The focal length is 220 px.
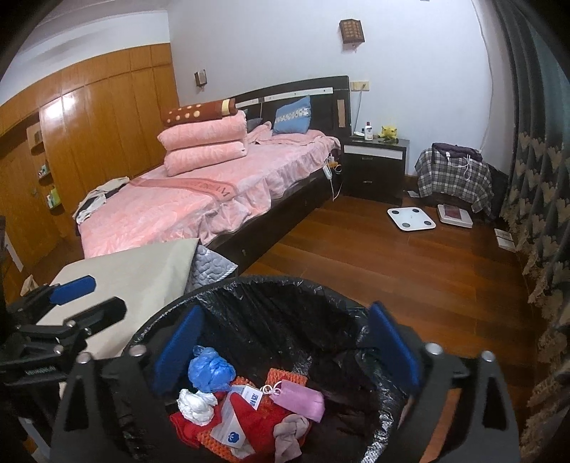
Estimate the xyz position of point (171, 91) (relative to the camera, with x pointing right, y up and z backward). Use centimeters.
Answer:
(-185.2, 249.2, -258.9)

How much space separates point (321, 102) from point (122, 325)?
205.7 cm

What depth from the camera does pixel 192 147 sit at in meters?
1.27

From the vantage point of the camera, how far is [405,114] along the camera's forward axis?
4.426 ft

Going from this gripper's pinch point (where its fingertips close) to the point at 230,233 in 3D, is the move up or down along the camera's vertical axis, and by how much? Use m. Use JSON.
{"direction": "up", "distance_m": 0.082}

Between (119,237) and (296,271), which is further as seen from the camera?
(296,271)

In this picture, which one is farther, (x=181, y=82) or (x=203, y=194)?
(x=181, y=82)

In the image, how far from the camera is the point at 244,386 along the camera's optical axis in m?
0.26

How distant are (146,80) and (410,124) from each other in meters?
3.60

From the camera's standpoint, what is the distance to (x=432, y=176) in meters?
1.27

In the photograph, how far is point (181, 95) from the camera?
2.69 m

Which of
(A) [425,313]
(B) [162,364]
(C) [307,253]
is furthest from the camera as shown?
(C) [307,253]

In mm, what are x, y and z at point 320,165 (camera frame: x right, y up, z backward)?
(255, 563, -1495)

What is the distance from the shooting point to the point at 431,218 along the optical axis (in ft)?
4.25

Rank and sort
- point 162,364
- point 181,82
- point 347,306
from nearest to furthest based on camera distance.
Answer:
point 162,364 < point 347,306 < point 181,82

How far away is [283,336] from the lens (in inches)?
12.71

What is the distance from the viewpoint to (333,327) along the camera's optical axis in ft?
0.86

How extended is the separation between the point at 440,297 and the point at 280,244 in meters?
0.91

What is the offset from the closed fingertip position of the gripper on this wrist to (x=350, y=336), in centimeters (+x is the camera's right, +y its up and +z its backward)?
(7.2, -6.9, -9.4)

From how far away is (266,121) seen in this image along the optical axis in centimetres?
206.0

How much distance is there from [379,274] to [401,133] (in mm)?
1271

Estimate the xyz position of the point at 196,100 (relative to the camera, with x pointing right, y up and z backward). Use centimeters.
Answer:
(-132.2, 213.9, -256.8)

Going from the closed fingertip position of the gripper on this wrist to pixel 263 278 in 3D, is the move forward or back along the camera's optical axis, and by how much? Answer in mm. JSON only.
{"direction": "forward", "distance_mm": 187}

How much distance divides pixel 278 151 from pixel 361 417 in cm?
148.3

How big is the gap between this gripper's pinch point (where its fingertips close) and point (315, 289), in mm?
161

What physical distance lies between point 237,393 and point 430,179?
5.490 ft
